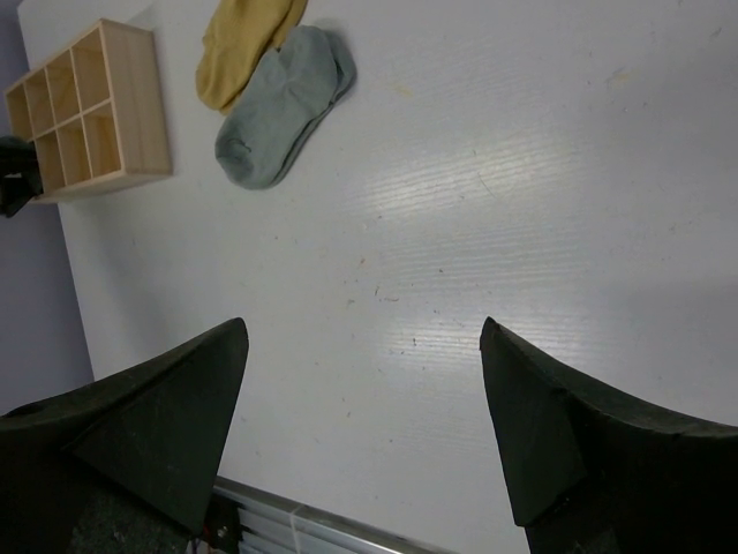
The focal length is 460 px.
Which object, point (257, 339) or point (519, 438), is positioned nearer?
point (519, 438)

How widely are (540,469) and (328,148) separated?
33.5 centimetres

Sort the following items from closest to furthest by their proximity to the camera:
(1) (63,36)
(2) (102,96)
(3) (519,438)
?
(3) (519,438) < (2) (102,96) < (1) (63,36)

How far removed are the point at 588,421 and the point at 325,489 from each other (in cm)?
43.8

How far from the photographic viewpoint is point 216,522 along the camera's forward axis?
0.555m

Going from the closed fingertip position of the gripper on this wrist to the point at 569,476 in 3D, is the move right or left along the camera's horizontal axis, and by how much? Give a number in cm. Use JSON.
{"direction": "right", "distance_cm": 3.9}

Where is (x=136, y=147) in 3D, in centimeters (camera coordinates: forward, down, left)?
(48.7, -13.8, 26.1)

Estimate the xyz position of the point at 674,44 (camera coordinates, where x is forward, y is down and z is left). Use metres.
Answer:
(0.238, -0.122, -0.157)

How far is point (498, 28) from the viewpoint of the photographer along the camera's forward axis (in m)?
0.289

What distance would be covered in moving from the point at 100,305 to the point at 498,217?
637 mm

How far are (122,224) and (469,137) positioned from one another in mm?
506

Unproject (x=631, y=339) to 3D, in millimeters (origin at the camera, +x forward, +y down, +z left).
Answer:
(273, 40, -153)

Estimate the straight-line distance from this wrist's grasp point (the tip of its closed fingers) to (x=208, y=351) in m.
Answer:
0.050

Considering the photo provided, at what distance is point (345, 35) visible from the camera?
357mm

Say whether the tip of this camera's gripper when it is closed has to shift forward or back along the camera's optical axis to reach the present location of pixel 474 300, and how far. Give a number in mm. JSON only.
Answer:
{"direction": "forward", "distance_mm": 179}

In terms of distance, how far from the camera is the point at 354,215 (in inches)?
14.94

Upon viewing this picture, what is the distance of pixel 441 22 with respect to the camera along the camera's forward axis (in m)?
0.310

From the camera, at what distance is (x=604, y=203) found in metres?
0.270

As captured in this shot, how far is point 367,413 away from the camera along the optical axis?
407 millimetres

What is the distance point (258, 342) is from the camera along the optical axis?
18.86 inches

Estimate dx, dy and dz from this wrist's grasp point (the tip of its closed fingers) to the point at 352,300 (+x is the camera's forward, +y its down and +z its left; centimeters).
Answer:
(24.6, 0.4, 1.7)

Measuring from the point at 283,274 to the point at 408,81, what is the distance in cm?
21.2

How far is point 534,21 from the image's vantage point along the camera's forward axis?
276mm

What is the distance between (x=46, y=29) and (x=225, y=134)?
1.519 feet

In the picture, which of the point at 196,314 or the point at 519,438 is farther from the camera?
the point at 196,314

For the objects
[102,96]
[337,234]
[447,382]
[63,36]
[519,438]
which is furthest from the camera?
[63,36]
